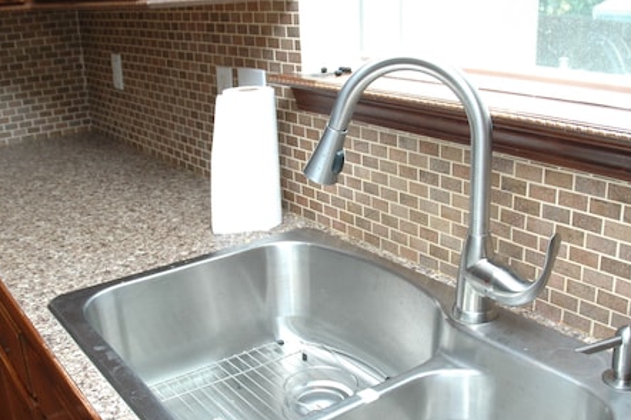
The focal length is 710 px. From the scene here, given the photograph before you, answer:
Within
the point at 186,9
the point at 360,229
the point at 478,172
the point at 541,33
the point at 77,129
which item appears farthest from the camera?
the point at 77,129

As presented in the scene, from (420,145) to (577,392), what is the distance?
51 cm

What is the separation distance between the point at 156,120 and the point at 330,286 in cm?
101

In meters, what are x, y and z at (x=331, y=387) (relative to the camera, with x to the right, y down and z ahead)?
(0.03, 0.34, 1.32)

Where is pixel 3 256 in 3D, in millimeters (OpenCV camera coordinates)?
(-654, 97, 1471)

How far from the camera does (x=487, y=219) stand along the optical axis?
102cm

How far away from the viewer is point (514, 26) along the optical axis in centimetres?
128

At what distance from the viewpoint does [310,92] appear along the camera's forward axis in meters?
1.46

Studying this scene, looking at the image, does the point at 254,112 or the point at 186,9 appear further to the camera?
the point at 186,9

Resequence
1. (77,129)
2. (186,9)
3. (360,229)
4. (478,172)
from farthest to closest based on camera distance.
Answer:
1. (77,129)
2. (186,9)
3. (360,229)
4. (478,172)

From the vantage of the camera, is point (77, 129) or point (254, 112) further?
point (77, 129)

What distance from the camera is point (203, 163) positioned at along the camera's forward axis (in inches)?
77.9

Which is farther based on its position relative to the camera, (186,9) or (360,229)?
(186,9)

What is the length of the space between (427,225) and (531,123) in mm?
341

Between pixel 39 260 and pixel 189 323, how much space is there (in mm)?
343

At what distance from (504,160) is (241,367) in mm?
652

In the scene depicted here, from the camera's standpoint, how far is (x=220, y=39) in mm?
1770

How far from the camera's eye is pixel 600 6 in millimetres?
1129

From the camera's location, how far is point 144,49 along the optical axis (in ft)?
7.09

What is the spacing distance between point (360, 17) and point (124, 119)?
113cm

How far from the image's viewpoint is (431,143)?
124cm

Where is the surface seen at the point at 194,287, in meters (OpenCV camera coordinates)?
(-0.24, 0.15, 1.39)

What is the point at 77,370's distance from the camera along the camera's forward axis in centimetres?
103
